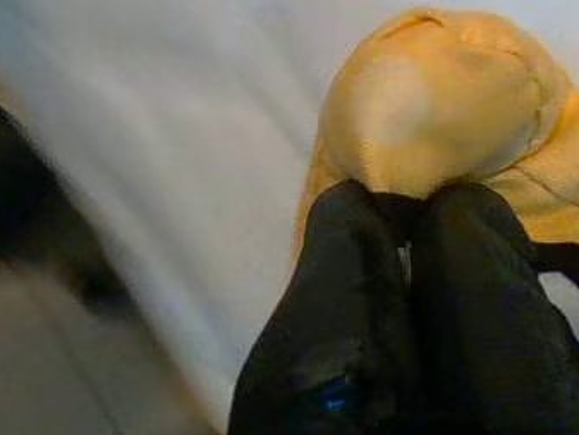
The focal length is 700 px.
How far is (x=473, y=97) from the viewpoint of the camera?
0.098 metres

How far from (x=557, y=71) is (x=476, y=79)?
16 millimetres

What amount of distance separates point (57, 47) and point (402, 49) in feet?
0.377

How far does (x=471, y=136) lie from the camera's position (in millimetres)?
96

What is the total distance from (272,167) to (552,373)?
85mm

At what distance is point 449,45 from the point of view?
0.334 ft

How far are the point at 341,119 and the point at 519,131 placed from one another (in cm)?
2.7

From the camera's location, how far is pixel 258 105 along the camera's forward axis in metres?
0.142

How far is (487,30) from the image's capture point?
0.108 metres

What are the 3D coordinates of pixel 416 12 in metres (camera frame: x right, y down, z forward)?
(0.020, -0.033, 0.106)

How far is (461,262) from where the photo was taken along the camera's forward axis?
7.4 centimetres

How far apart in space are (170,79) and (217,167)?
25mm

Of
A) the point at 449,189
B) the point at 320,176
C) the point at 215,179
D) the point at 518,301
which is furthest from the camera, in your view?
the point at 215,179

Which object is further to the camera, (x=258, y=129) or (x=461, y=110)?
(x=258, y=129)

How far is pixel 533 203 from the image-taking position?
0.097 meters

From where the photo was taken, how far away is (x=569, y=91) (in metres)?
0.104

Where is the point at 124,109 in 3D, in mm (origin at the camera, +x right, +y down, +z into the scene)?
(-41, -27, 173)

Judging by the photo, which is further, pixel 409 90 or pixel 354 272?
pixel 409 90

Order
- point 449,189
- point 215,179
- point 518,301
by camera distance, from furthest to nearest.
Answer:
point 215,179 → point 449,189 → point 518,301

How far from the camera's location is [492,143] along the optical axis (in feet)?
0.318

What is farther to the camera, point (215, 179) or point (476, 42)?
point (215, 179)

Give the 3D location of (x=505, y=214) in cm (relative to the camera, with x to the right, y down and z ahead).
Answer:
(2.6, 0.0, 8.1)
